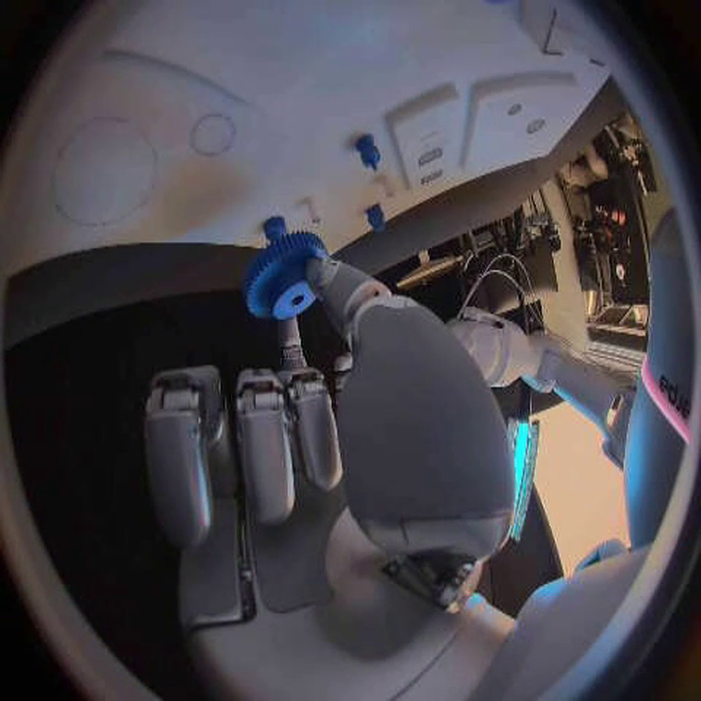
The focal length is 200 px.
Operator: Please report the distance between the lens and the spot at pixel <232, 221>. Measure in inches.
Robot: 5.6 inches
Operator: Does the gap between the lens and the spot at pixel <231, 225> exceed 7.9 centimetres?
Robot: Yep
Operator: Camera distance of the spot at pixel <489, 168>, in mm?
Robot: 174 millimetres
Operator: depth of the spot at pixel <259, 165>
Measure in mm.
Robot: 104 millimetres
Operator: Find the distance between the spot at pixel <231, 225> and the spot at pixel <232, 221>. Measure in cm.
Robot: 0.6 centimetres
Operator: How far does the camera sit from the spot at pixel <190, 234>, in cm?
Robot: 12.5 centimetres
